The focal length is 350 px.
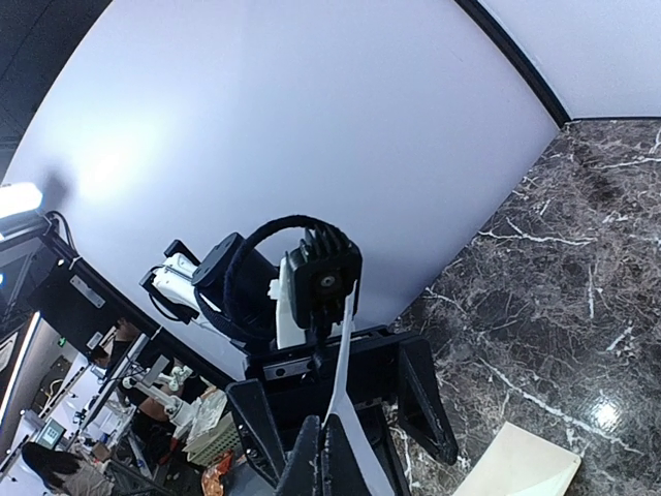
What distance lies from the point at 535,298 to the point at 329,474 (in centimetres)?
49.0

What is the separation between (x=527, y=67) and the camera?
63.4cm

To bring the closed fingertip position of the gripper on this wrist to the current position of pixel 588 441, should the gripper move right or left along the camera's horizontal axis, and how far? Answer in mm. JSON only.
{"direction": "right", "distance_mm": 267}

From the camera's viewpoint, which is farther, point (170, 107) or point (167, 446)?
point (167, 446)

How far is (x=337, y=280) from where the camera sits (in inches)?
7.08

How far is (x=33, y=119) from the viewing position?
1.945 feet

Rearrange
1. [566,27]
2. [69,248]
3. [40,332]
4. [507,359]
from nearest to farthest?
1. [507,359]
2. [566,27]
3. [69,248]
4. [40,332]

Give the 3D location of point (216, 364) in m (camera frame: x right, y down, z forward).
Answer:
(-0.244, 0.271, 0.778)

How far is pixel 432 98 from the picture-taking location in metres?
0.663

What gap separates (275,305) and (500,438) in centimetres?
31.2

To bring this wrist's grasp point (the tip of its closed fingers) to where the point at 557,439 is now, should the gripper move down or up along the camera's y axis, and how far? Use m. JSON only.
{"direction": "down", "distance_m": 0.150}

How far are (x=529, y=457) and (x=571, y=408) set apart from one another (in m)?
0.069

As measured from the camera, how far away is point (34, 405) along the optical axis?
2856 millimetres

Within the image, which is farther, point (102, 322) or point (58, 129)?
point (102, 322)

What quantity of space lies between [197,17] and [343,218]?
51.9 cm

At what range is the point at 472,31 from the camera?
0.632 m

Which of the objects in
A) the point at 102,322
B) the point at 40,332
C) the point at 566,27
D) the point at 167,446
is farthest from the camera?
the point at 40,332

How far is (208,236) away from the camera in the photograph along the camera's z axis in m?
0.700

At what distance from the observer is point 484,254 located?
617mm

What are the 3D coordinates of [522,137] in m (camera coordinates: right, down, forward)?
(0.462, -0.254, 0.694)

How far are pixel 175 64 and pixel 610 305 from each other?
82.7 centimetres

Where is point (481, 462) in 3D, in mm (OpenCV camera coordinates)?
(188, 249, 333)

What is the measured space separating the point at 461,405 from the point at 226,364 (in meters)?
0.545

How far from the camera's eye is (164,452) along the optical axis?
8.418 feet

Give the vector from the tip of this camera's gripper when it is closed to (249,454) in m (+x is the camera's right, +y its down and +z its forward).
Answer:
(-0.043, 0.072, 0.094)

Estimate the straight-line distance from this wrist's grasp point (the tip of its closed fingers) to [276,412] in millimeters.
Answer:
130
